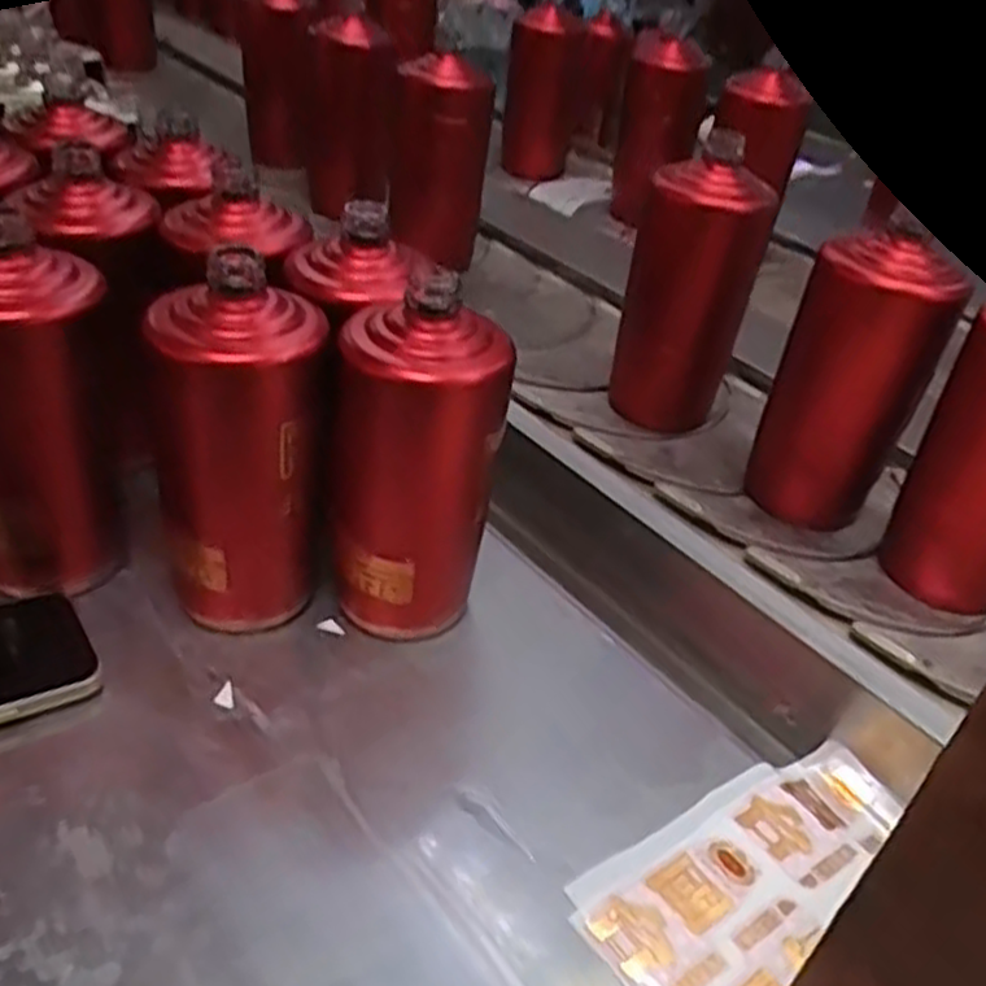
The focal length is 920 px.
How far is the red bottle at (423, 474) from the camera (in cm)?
47.1
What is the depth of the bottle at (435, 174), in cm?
82.4
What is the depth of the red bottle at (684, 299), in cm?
63.8
